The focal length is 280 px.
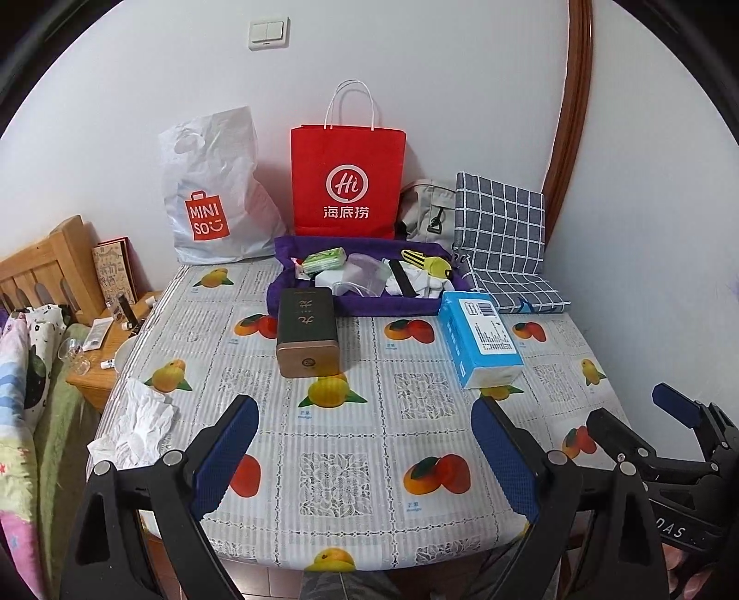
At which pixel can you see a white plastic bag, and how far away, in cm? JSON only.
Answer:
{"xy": [211, 193], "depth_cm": 42.1}

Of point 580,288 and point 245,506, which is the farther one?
point 580,288

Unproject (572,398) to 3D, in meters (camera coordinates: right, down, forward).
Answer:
(0.356, 0.133, 0.379)

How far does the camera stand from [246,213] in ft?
1.545

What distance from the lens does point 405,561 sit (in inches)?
8.62

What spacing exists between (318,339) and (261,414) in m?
0.123

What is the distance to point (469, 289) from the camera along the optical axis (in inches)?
19.80

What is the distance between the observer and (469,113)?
535 millimetres

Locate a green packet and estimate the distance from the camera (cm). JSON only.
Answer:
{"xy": [324, 259], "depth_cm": 50.3}

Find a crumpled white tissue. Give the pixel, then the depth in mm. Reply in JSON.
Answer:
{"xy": [135, 429], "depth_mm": 270}

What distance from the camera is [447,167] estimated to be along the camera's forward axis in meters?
0.638

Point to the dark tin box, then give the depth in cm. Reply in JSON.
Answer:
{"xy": [307, 331], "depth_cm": 35.9}

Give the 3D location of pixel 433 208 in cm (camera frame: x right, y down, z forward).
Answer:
(15.8, -25.6, 60.2)

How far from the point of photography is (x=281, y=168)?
0.594 metres

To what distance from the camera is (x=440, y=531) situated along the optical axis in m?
0.241

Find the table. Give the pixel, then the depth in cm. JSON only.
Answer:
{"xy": [414, 517], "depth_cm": 25.4}

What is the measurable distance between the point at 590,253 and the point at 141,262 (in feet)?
4.357

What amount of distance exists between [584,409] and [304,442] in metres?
0.452

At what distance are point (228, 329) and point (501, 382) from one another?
44.1 cm

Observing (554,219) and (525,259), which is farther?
(554,219)

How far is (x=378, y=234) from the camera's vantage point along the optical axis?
622mm

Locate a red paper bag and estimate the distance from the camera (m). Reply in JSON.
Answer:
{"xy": [348, 185], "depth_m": 0.537}

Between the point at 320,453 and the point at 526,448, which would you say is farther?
the point at 320,453
